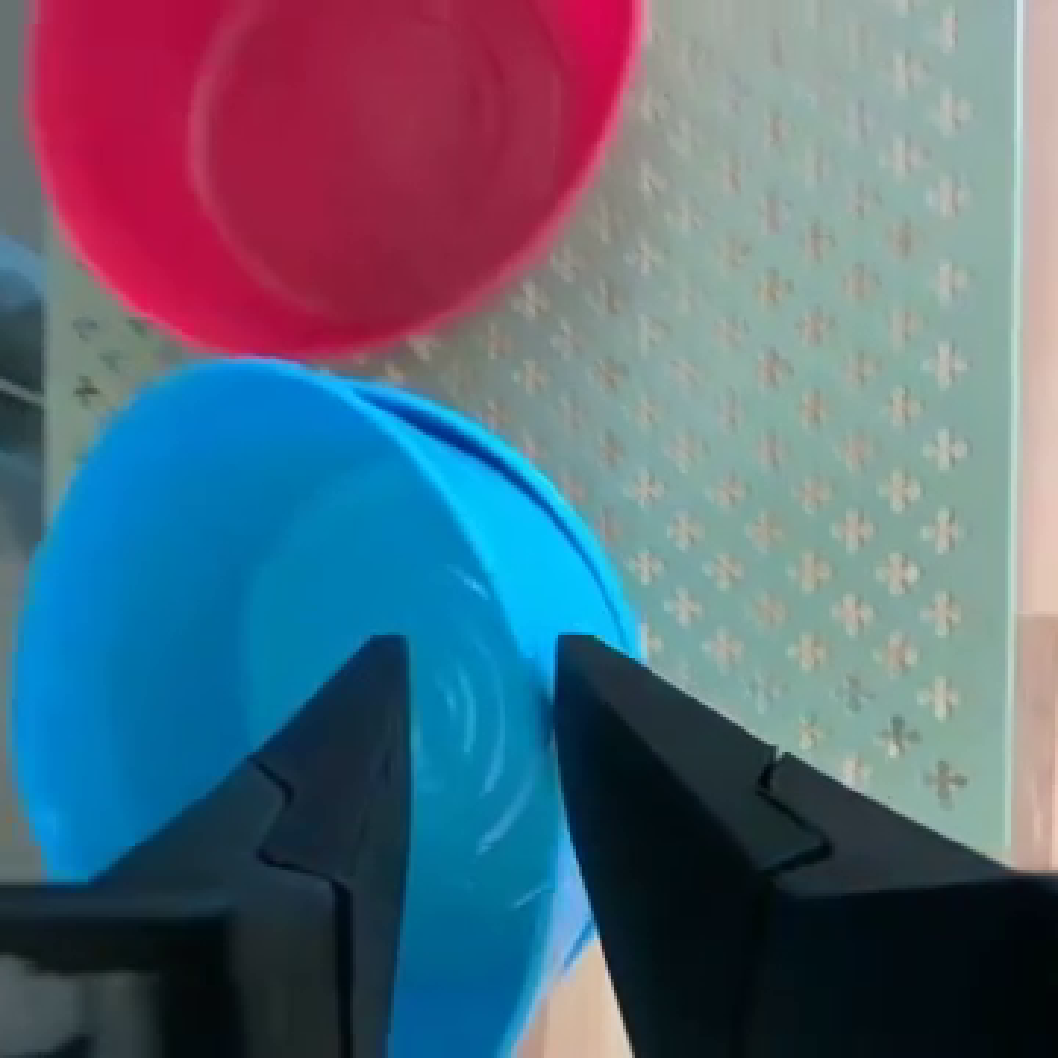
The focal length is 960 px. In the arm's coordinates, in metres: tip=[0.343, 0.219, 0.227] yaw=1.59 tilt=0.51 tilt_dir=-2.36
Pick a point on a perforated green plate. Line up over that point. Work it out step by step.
Perforated green plate: pixel (742, 365)
Going straight down, the gripper lands at: (634, 612)
Offset right in the picture ≈ 0.021 m
Offset up in the picture ≈ 0.050 m
Picture right, in the arm's axes = (cos(yaw), sin(yaw)) = (cos(1.59), sin(1.59)) = (-0.019, 1.000)
Picture up, in the arm's axes = (-sin(yaw), cos(yaw)) = (-1.000, -0.019)
Move = offset right · picture right + offset up · picture up = 0.021 · (-0.019, 1.000) + 0.050 · (-1.000, -0.019) = (-0.050, 0.020) m
New position = tip + move = (0.343, 0.219) + (-0.050, 0.020) = (0.293, 0.239) m
Length of the move = √((-0.050)² + 0.020²) = 0.054 m
Lined up already (within 0.02 m)? 0.054 ≥ 0.02, so no
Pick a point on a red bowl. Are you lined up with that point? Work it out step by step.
Red bowl: pixel (321, 157)
Going straight down, the gripper lands at: (634, 612)
Offset right in the picture ≈ -0.068 m
Offset up in the picture ≈ 0.100 m
Picture right, in the arm's axes = (cos(yaw), sin(yaw)) = (cos(1.59), sin(1.59)) = (-0.019, 1.000)
Picture up, in the arm's axes = (-sin(yaw), cos(yaw)) = (-1.000, -0.019)
Move = offset right · picture right + offset up · picture up = -0.068 · (-0.019, 1.000) + 0.100 · (-1.000, -0.019) = (-0.099, -0.070) m
New position = tip + move = (0.343, 0.219) + (-0.099, -0.070) = (0.244, 0.149) m
Length of the move = √((-0.099)² + (-0.070)²) = 0.121 m
Lined up (within 0.02 m)? 0.121 ≥ 0.02, so no
